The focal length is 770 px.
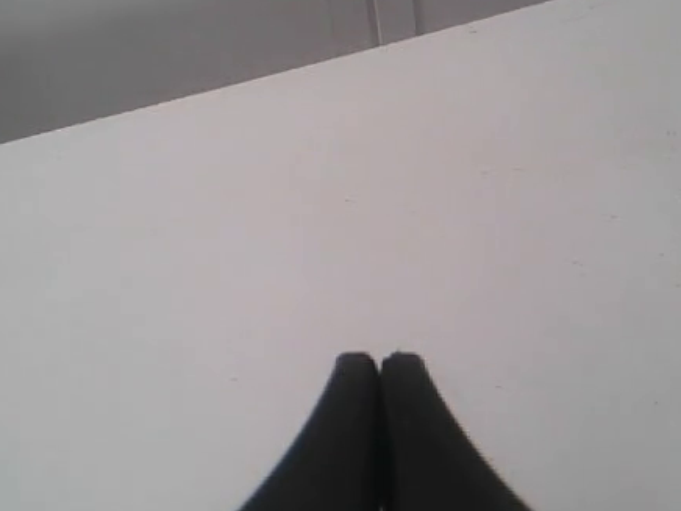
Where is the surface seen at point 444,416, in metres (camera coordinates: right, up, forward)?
(0.013, -0.020, 0.095)

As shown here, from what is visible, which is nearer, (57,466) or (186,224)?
(57,466)

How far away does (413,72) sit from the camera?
0.596 m

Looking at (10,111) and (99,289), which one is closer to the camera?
(99,289)

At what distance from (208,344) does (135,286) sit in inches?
2.86

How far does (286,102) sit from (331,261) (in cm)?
18.9

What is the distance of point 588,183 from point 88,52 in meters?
0.739

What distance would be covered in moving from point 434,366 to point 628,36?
0.345m

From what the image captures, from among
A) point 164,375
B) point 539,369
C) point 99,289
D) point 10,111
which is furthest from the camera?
point 10,111

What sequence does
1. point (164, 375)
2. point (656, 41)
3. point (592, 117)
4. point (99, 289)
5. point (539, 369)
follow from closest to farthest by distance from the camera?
point (539, 369) → point (164, 375) → point (99, 289) → point (592, 117) → point (656, 41)

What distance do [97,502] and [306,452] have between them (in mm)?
304

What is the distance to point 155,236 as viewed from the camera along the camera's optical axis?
495mm

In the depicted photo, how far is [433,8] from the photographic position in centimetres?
107.6

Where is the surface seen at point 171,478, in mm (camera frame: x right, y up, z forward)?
(-77, -101, 363)

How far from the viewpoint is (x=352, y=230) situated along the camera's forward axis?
47.0 centimetres

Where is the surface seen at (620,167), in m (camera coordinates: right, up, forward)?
(0.175, 0.054, 0.472)

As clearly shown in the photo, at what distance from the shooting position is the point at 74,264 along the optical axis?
48.8cm

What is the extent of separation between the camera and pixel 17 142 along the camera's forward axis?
0.610 m

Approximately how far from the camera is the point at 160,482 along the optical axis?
36.2 centimetres

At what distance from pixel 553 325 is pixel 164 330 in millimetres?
210

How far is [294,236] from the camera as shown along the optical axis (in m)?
0.474

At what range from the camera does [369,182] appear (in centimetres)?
50.1
